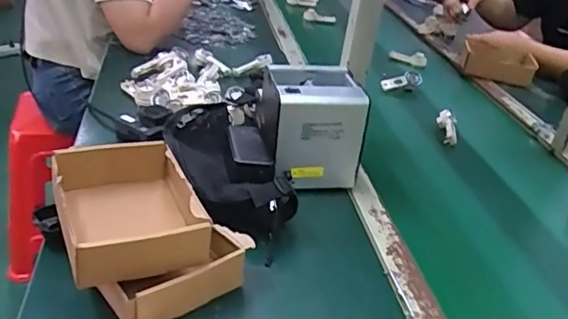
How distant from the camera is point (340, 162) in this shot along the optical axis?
0.78 metres

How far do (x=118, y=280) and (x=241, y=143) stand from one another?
308mm

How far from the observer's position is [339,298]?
2.030 ft

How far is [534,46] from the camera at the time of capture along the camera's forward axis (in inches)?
58.41

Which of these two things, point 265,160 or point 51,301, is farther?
point 265,160

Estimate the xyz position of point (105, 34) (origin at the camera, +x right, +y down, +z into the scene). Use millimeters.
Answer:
(-422, -295, 1294)

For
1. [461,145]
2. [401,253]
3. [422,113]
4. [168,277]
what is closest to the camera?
[168,277]

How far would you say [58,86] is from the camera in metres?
1.31

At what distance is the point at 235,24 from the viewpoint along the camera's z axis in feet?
4.92

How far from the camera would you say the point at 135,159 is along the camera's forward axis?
65.7 cm

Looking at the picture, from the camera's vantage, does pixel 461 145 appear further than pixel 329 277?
Yes

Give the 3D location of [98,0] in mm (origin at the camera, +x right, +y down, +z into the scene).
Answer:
(-403, -345, 1188)

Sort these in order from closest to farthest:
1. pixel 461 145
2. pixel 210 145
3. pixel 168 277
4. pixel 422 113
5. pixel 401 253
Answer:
pixel 168 277 < pixel 401 253 < pixel 210 145 < pixel 461 145 < pixel 422 113

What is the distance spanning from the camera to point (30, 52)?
1.26 meters

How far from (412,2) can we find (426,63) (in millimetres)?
778

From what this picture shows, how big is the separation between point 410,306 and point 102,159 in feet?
1.28

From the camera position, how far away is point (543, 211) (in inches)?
34.14

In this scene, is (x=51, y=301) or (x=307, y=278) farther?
(x=307, y=278)

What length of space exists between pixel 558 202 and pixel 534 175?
89mm

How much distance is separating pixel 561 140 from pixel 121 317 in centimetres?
87.4

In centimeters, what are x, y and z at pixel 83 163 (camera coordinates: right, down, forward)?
(-23.3, 0.5, 63.5)

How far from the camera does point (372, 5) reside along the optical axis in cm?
83.8

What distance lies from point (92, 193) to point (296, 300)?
26.5 cm
